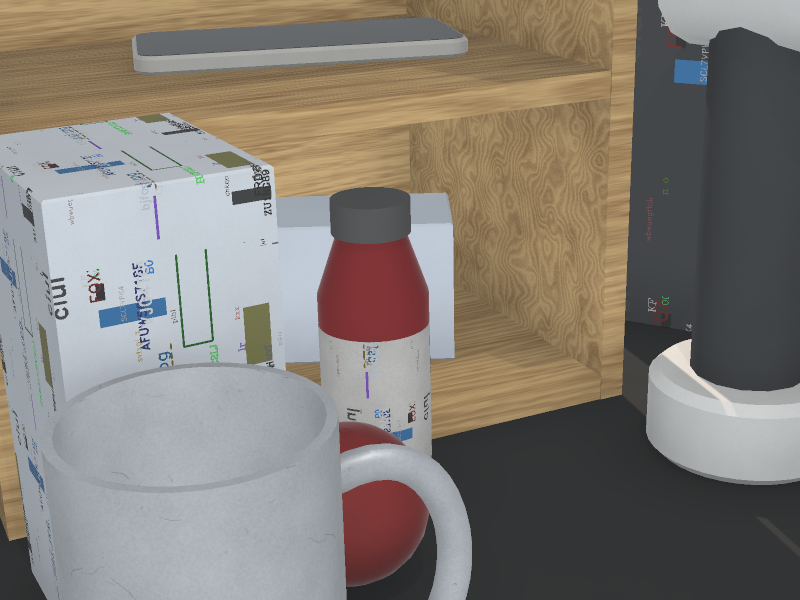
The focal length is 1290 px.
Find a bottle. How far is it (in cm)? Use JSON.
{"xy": [376, 317], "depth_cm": 47.0}
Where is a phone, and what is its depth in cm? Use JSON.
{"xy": [294, 45], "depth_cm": 56.7}
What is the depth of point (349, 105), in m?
0.492
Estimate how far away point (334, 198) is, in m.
0.477
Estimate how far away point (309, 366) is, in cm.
60.6
